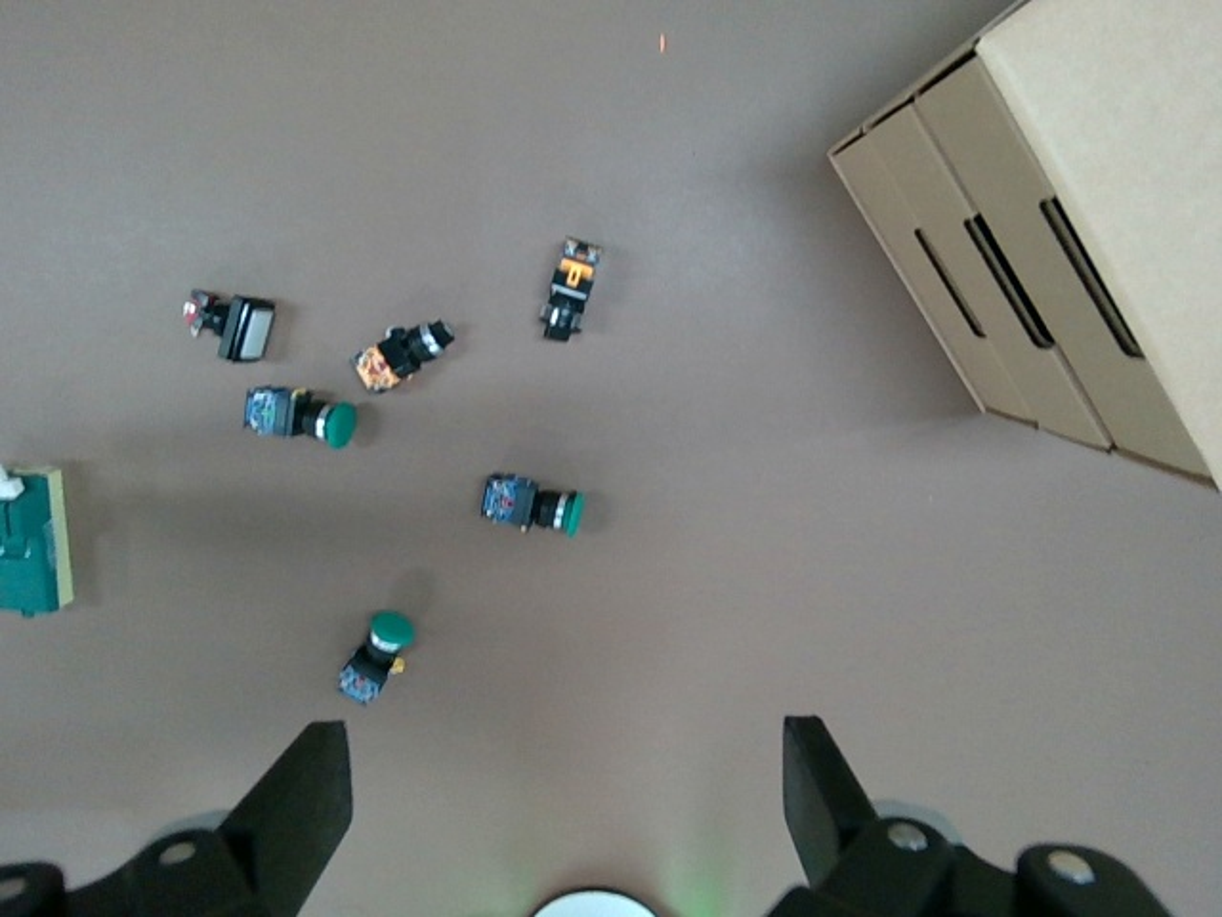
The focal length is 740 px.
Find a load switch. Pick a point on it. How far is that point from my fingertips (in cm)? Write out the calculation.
Where the fingertips would meet: at (566, 730), depth ~ 16.4 cm
Load switch: at (35, 543), depth ~ 60.3 cm
Forward = object depth - fingertip depth = 60.3 - 16.4 = 43.9 cm
Right of the fingertips ~ -46.8 cm
Down from the fingertips ~ 0.8 cm
Distance = sqrt(forward**2 + right**2 + down**2) = sqrt(43.9**2 + (-46.8)**2 + 0.8**2) = 64.2 cm
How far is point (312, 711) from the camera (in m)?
0.669
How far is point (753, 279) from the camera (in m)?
0.579
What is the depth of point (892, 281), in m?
0.577
